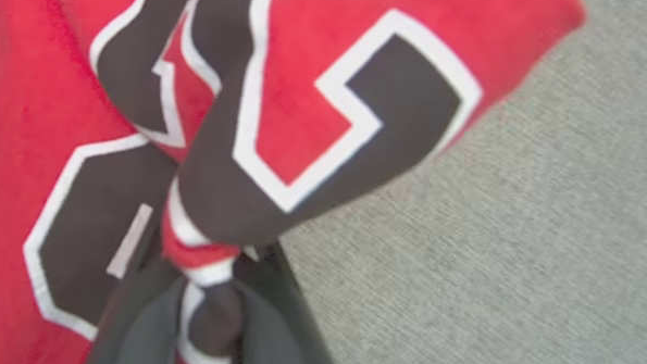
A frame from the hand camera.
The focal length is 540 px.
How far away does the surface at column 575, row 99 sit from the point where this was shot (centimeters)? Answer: about 22.4cm
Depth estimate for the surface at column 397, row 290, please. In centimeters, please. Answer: about 19.0cm
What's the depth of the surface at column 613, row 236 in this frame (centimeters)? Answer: about 21.5cm
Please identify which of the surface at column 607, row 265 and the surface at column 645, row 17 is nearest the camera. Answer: the surface at column 607, row 265
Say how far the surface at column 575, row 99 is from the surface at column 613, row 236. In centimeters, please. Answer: about 5.0cm
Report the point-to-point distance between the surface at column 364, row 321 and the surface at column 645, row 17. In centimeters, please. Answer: about 17.0cm
